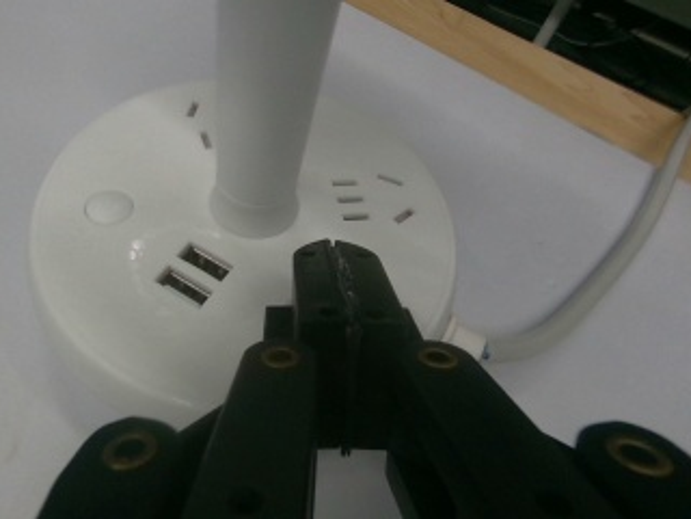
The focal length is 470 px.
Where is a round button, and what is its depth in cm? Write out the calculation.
Location: (111, 204)
Edges: (85, 207), (132, 207)
Apparent size = 132 - 85 = 47 px
Physical size ~ 1.2 cm
Depth = focal length * physical size / apparent size = 470 * 1.2 / 47 = 12.0 cm
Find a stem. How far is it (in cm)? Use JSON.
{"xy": [271, 107], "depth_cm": 9.0}
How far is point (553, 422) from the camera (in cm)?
13.6
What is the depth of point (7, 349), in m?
0.128
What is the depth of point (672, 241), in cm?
18.6
